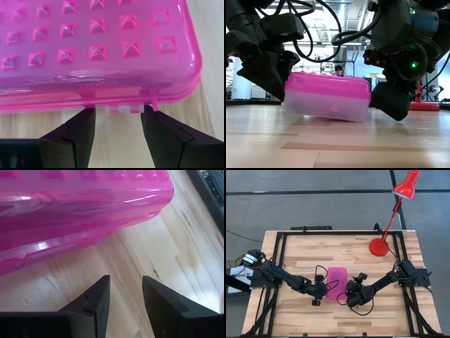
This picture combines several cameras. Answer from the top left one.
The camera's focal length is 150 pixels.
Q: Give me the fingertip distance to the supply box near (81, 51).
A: 51 mm
